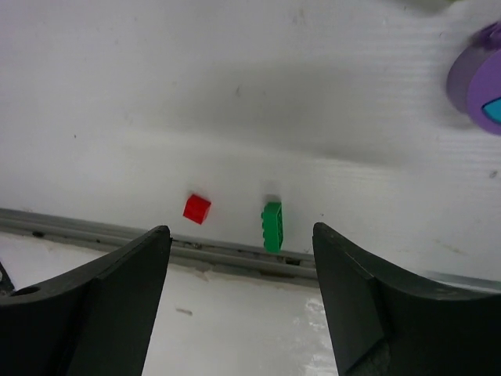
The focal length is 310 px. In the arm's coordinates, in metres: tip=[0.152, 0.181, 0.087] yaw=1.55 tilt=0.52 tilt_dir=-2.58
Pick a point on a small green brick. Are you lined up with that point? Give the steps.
Small green brick: at (272, 211)
Going straight down, the gripper lands at: (274, 177)
Gap right in the image ≈ 0.000 m
Gap up in the image ≈ -0.020 m
Image right, in the arm's axes = (cos(yaw), sin(yaw)) = (cos(1.55), sin(1.55)) = (0.021, 1.000)
Image up, in the arm's axes = (-sin(yaw), cos(yaw)) = (-1.000, 0.021)
Move = gap right × image right + gap up × image up = 0.000 × (0.021, 1.000) + (-0.020) × (-1.000, 0.021) = (0.020, 0.000) m
Target = tip + move = (0.152, 0.181) + (0.020, 0.000) = (0.172, 0.181) m
Length of the move = √(0.020² + 0.000²) = 0.02000 m
Lined up (within 0.02 m)? 0.02000 ≥ 0.02, so no
